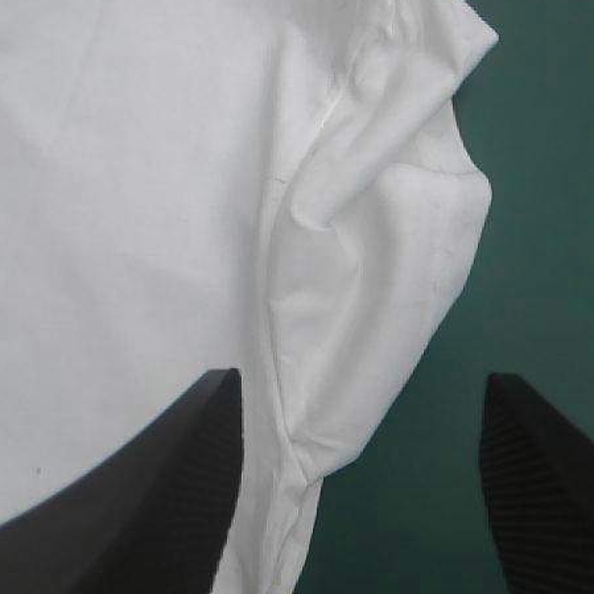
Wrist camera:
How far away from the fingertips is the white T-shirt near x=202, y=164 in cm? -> ~20.0cm
